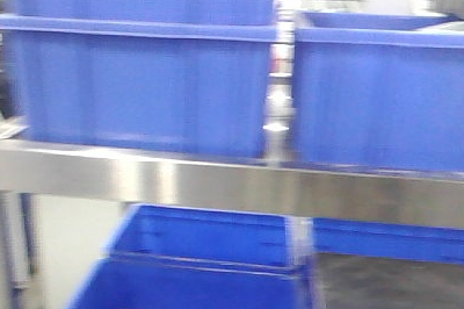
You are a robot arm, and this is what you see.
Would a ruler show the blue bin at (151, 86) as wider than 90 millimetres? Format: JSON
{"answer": true}
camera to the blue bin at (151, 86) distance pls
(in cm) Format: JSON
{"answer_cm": 71.8}
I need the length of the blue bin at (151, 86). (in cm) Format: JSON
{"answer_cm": 31.4}
